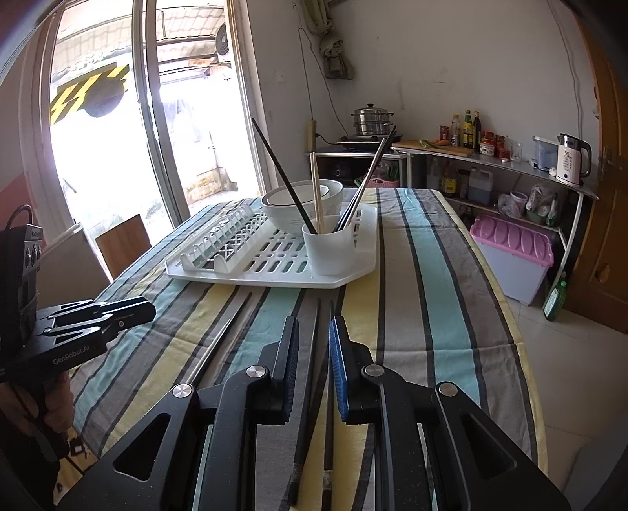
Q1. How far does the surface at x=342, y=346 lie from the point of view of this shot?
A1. 9.5 cm

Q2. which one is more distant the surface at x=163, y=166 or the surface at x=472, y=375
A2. the surface at x=163, y=166

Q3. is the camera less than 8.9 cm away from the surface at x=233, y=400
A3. yes

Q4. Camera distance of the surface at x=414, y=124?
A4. 138.9 cm

